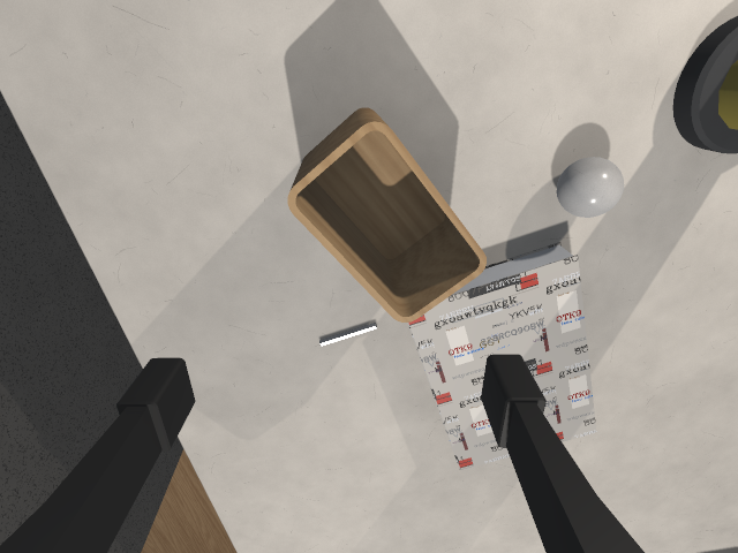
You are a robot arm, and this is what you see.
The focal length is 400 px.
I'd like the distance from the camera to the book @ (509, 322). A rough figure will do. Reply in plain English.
Relative to the camera, the book @ (509, 322) sits at a depth of 334 millimetres.
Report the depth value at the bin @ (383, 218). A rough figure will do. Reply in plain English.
The camera sees the bin @ (383, 218) at a depth of 312 millimetres.
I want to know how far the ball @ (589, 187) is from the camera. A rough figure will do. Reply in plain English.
Seen from the camera, the ball @ (589, 187) lies at a depth of 274 millimetres.
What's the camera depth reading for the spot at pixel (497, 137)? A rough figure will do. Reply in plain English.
Relative to the camera, the spot at pixel (497, 137) sits at a depth of 293 millimetres.
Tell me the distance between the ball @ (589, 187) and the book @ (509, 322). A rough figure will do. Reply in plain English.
As the crow flies, the ball @ (589, 187) to the book @ (509, 322) is 120 millimetres.
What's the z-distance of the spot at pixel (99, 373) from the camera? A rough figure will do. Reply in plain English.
In camera coordinates, the spot at pixel (99, 373) has a depth of 705 millimetres.
